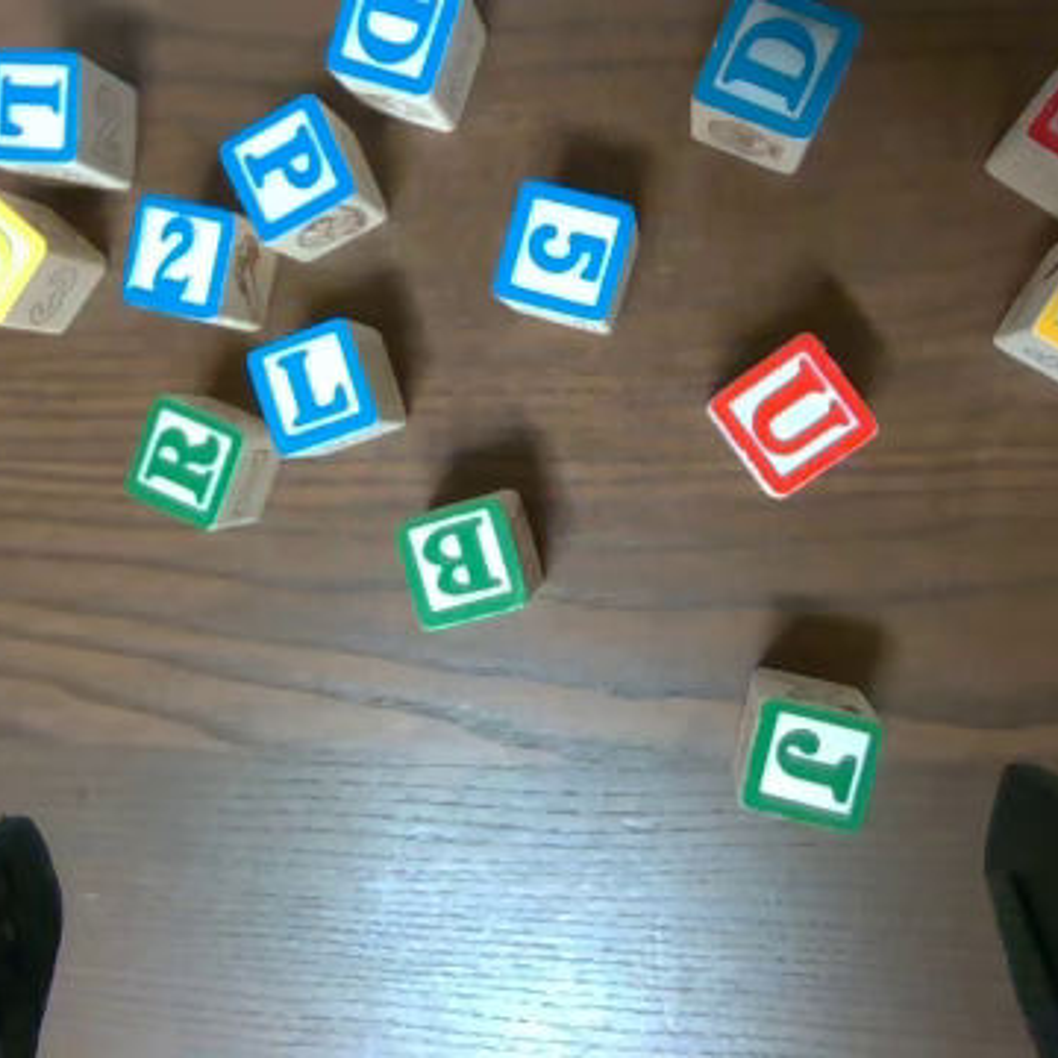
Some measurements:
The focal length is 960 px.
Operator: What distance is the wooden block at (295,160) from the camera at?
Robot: The camera is 0.248 metres from the wooden block at (295,160).
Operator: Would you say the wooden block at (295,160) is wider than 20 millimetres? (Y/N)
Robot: Y
